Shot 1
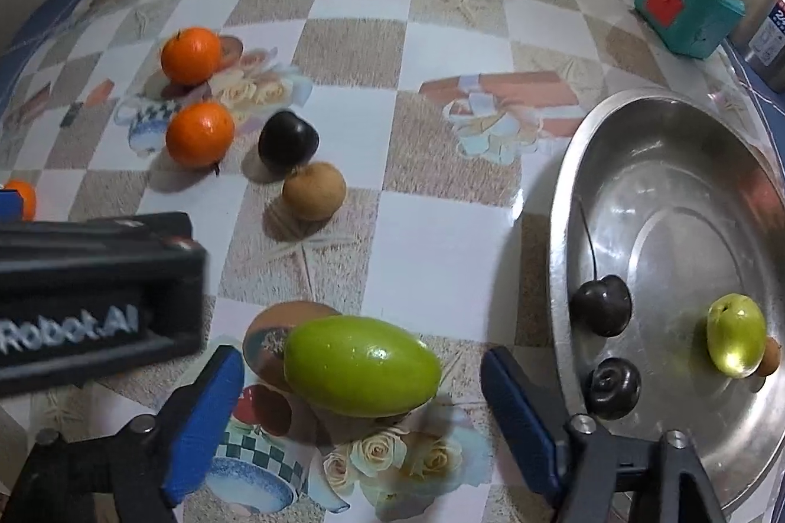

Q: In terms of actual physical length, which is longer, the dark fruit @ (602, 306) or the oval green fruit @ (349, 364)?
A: oval green fruit
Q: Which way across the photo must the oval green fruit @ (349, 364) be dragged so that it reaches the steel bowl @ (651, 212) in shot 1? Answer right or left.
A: right
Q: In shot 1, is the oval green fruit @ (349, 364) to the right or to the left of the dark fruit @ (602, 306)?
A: left
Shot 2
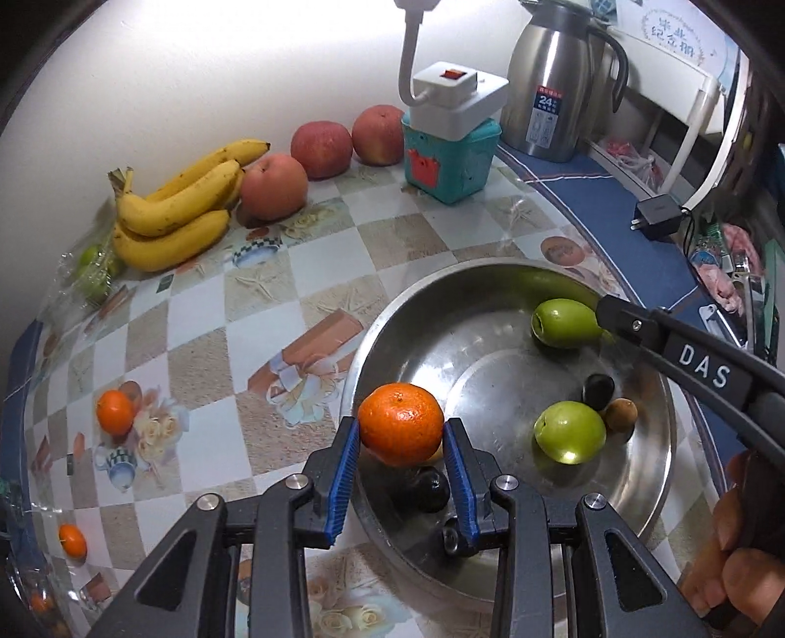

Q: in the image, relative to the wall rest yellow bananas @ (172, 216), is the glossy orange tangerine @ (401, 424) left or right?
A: right
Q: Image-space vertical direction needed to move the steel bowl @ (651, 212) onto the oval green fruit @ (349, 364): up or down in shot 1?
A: down
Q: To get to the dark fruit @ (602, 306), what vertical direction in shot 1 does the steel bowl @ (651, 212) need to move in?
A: down
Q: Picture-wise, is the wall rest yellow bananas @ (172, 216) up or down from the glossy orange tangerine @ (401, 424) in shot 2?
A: up
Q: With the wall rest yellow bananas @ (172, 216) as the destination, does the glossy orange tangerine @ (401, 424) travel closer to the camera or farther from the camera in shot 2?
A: farther
